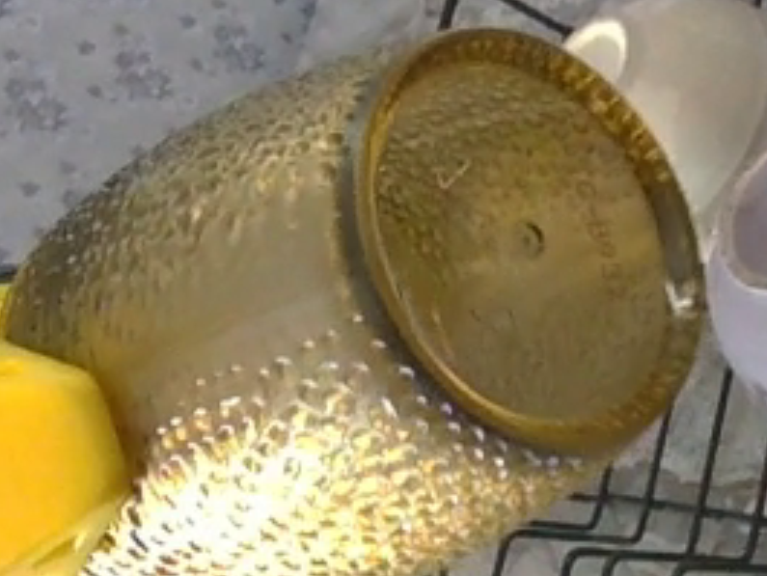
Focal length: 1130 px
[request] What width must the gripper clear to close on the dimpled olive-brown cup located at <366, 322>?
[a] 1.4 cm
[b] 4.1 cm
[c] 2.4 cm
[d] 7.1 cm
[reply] d
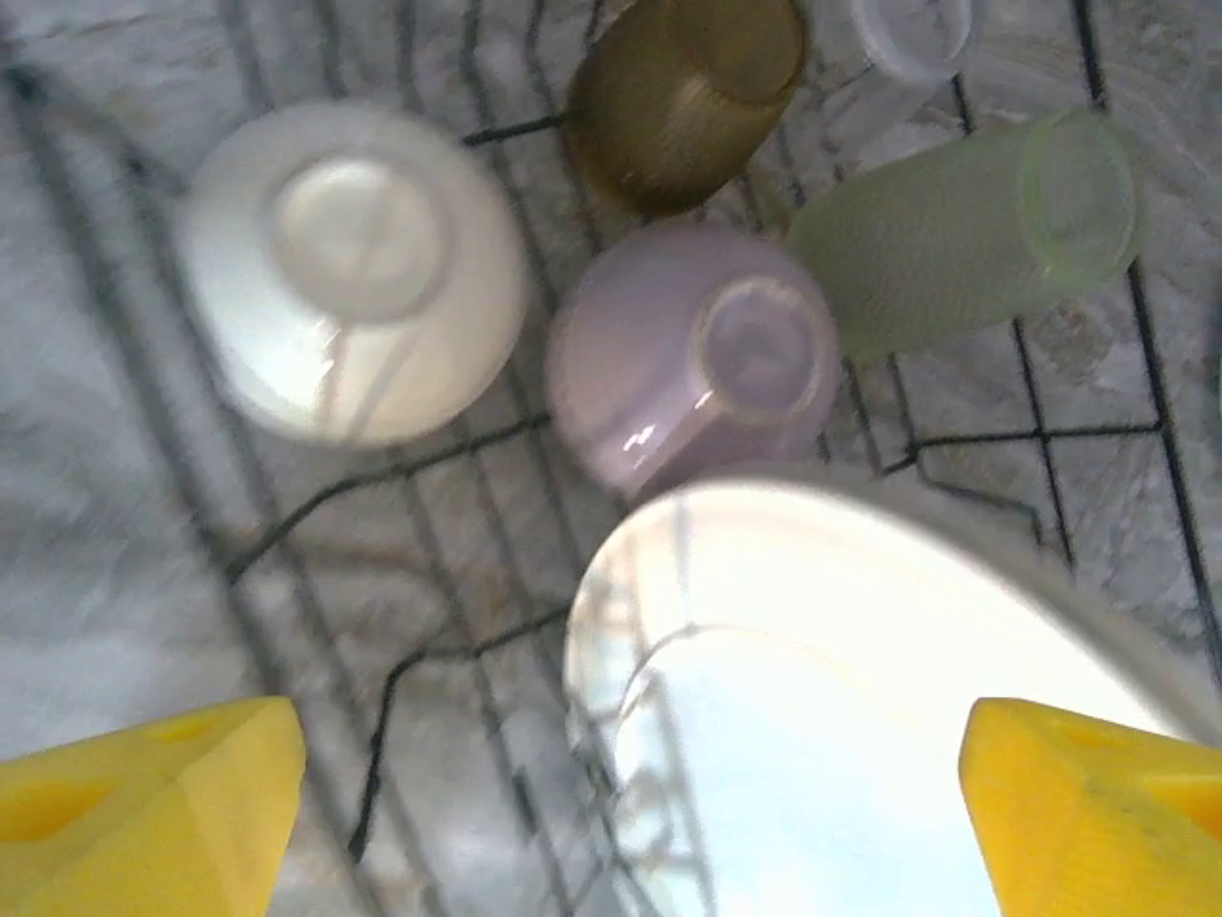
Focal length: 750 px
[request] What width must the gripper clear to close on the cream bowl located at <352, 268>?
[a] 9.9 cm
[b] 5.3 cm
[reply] a
